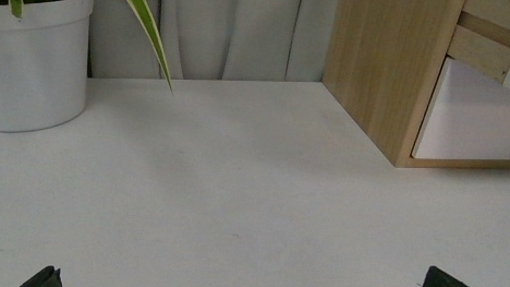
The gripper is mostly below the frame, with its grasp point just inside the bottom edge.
shift to point the gripper at the drawer at pixel (498,38) (metres; count right and up as positive) = +0.214, +0.011
fingertip move to the light-wood box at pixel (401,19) (metres; positive means right and up and forward) = +0.192, +0.009, +0.379
fingertip-to-white pot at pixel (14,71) distance (metres) = 0.399
the drawer at pixel (498,38) approach depth from the jaw tips (metres) = 0.258
